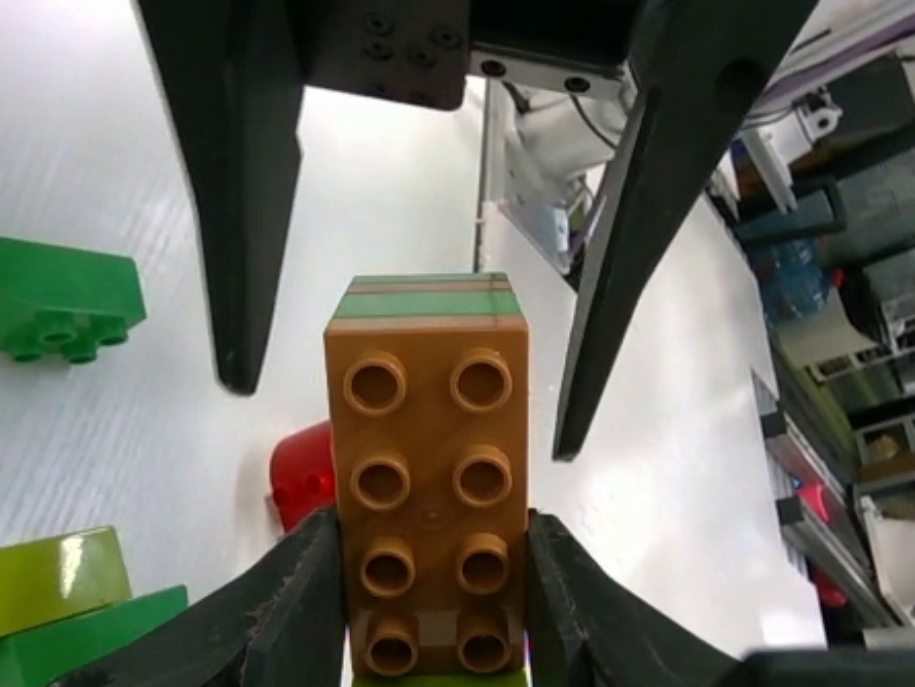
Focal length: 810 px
Of the two ends of the x-interval covering the orange-brown brick at 422,350 and the green curved brick at 17,299, which, left or right, is set by the orange-brown brick at 422,350? -> right
Sweeping across the image from its right edge, which of the green curved brick at 17,299 or the orange-brown brick at 422,350 would the gripper draw level with first? -> the orange-brown brick
Is it correct to say that the orange-brown brick at 422,350 sits farther from the camera than the green curved brick at 17,299? -> no
Does the orange-brown brick at 422,350 fall short of being as close to the camera as the green curved brick at 17,299? -> no
